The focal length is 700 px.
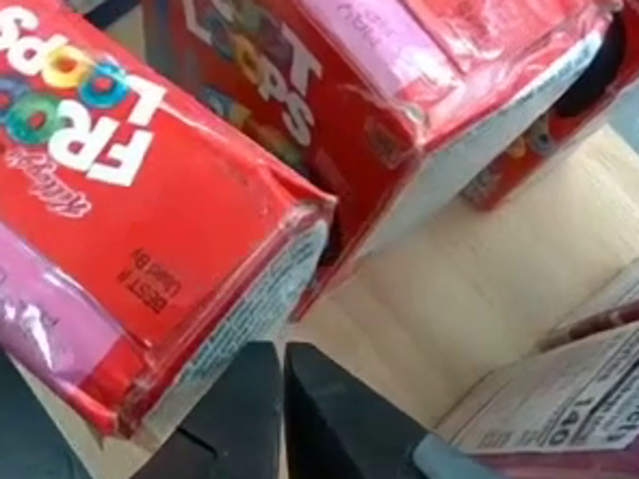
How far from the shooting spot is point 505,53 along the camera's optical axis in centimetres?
10.6

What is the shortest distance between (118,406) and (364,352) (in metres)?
0.128

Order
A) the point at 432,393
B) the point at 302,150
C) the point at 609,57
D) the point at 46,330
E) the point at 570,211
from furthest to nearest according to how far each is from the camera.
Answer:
1. the point at 570,211
2. the point at 432,393
3. the point at 609,57
4. the point at 302,150
5. the point at 46,330

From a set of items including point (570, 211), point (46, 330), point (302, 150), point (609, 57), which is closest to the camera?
point (46, 330)

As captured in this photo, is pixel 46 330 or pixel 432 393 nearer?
pixel 46 330

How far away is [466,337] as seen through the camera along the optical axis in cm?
21.6

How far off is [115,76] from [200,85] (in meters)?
0.058

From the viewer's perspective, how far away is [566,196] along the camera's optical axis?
0.236m

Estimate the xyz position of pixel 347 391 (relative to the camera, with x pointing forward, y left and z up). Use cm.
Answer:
(8.7, -0.3, -1.9)

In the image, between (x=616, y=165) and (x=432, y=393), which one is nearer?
(x=432, y=393)

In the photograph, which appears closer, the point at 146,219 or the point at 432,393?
the point at 146,219

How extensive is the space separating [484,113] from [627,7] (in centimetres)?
6.4

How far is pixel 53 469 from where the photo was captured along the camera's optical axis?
0.989 feet

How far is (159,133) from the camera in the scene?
9.6 centimetres

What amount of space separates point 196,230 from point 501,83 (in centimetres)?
4.8

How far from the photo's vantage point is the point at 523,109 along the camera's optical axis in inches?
4.51

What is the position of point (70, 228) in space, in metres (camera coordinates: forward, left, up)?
(0.091, 0.033, 0.001)

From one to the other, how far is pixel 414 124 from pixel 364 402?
3.8cm

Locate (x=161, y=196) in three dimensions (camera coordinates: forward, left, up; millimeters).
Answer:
(94, 21, 6)

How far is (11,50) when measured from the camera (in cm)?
9.6

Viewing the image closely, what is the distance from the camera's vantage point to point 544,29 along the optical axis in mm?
109

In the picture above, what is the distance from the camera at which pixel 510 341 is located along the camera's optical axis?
218mm

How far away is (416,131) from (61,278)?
0.051 meters
